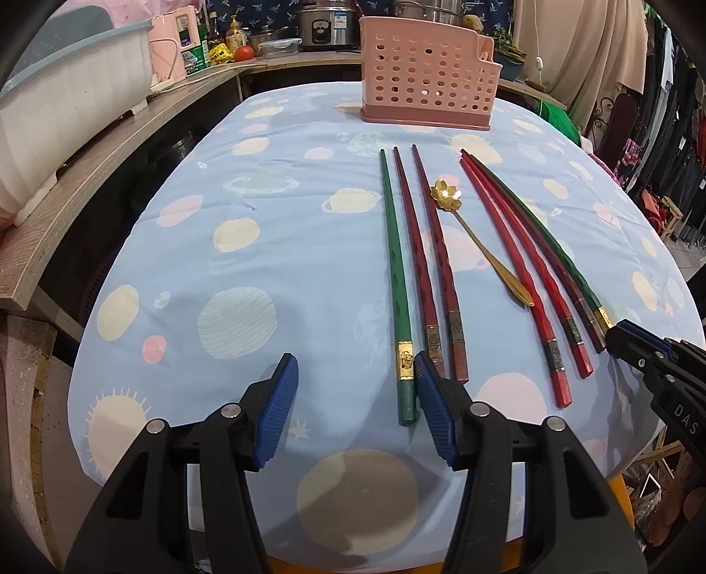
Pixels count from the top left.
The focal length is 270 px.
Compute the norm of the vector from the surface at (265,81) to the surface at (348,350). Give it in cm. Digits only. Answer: 89.3
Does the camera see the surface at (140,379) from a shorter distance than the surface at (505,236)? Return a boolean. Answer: true
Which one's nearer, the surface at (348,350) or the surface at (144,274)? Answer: surface at (348,350)
